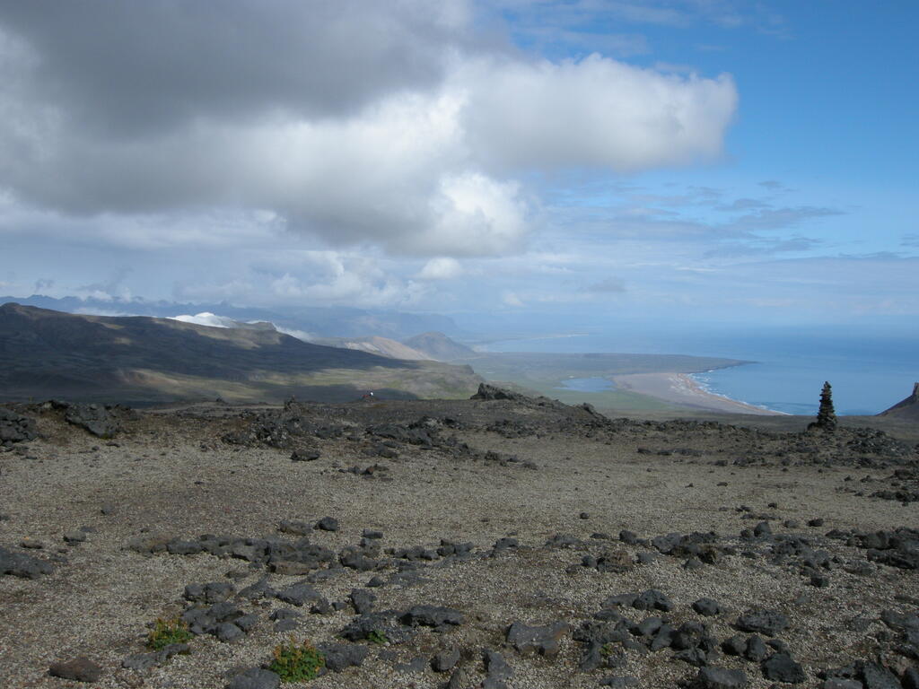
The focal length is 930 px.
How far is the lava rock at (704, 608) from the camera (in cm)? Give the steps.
Opposite edges: (691, 606), (720, 606)
Physical size ≈ 16.9 cm
Size in pixels = 720 − 691 = 29 px
Depth = focal length × physical size / size in pixels = 930 × 16.9 / 29 = 542.0 cm
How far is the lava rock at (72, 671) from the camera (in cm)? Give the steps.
Opposite edges: (51, 665), (102, 673)
Physical size ≈ 24.8 cm
Size in pixels = √((102 − 51)² + (673 − 665)²) = 52 px
Depth = focal length × physical size / size in pixels = 930 × 24.8 / 52 = 443.5 cm
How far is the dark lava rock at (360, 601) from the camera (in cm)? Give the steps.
Opposite edges: (349, 599), (376, 599)
Physical size ≈ 16.0 cm
Size in pixels = 376 − 349 = 27 px
Depth = focal length × physical size / size in pixels = 930 × 16.0 / 27 = 551.1 cm
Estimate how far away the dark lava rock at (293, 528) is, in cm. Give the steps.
Opposite edges: (278, 524), (312, 531)
Physical size ≈ 28.7 cm
Size in pixels = √((312 − 278)² + (531 − 524)²) = 35 px
Depth = focal length × physical size / size in pixels = 930 × 28.7 / 35 = 762.6 cm
